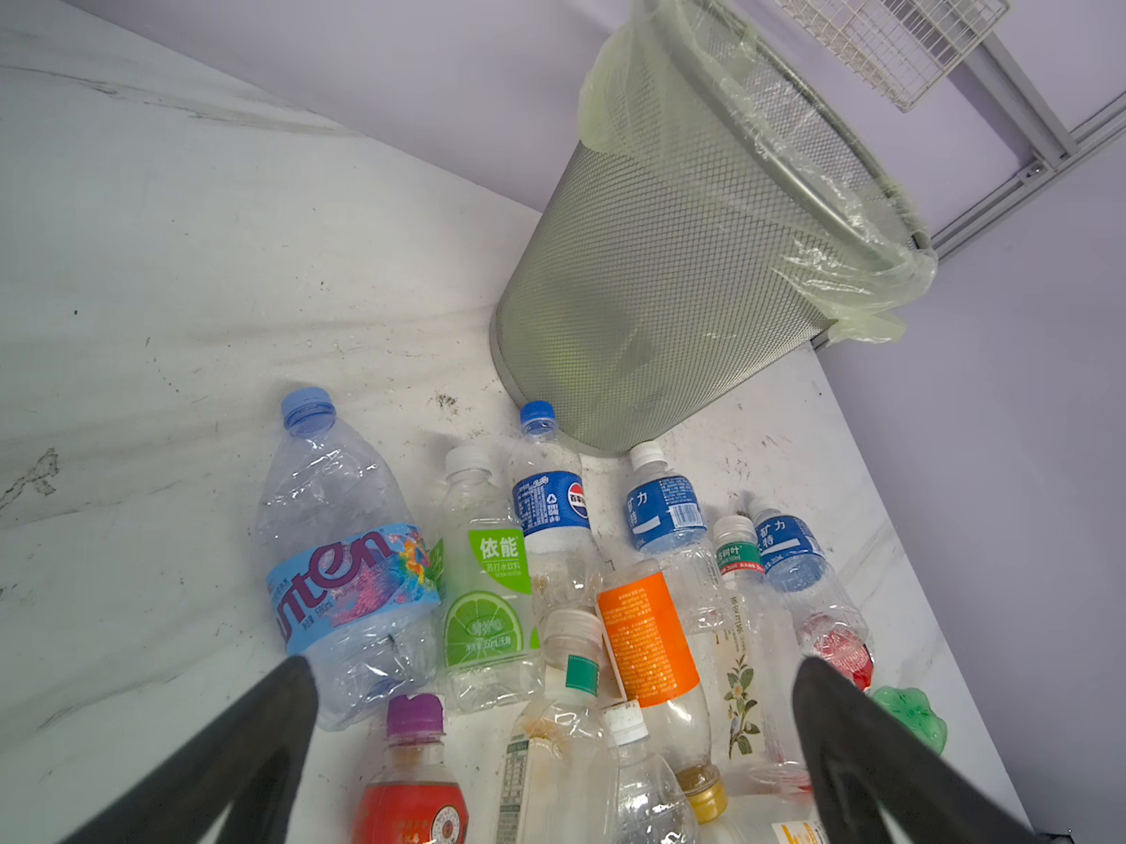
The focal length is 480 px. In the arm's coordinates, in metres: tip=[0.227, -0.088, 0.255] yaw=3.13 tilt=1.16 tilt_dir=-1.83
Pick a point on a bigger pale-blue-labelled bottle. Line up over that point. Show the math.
Bigger pale-blue-labelled bottle: pixel (348, 585)
Where the gripper would land: (338, 756)
Offset right in the image ≈ -0.022 m (measured parallel to the ground, though from here the point appears right of the landing spot)
Offset up in the image ≈ 0.071 m
Image right, in the arm's axes = (cos(yaw), sin(yaw)) = (cos(3.13), sin(3.13)) = (-1.000, 0.012)
Image up, in the arm's axes = (-sin(yaw), cos(yaw)) = (-0.012, -1.000)
Move = offset right × image right + offset up × image up = -0.022 × (-1.000, 0.012) + 0.071 × (-0.012, -1.000) = (0.021, -0.071) m
Goal = tip + move = (0.227, -0.088) + (0.021, -0.071) = (0.248, -0.159) m
Length of the move = √(0.021² + (-0.071)²) = 0.074 m
Lined up before the move (within 0.02 m)? 0.074 ≥ 0.02, so no
